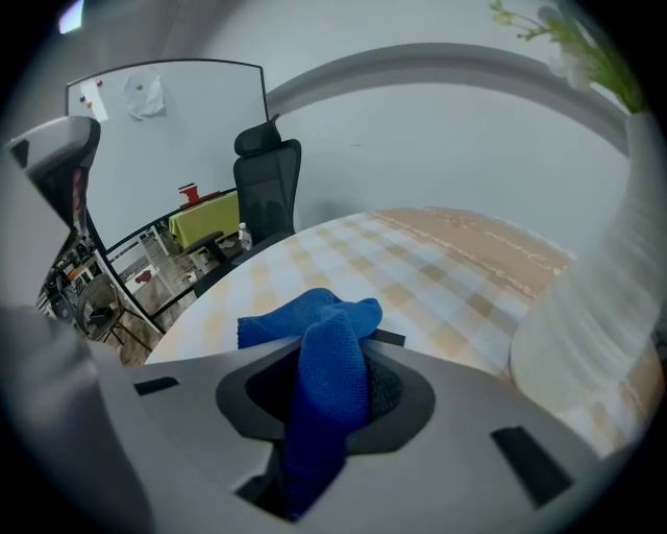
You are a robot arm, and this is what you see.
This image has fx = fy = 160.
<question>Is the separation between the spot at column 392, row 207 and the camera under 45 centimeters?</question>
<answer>no</answer>
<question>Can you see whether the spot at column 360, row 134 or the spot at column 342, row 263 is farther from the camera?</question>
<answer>the spot at column 360, row 134</answer>
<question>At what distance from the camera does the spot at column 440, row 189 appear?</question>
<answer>approx. 74.8 centimeters</answer>
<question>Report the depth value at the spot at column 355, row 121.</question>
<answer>approx. 77.5 centimeters</answer>
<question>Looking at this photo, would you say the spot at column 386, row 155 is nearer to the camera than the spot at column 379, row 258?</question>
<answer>no</answer>
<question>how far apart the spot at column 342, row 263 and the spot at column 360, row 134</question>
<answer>approx. 100.1 centimeters</answer>
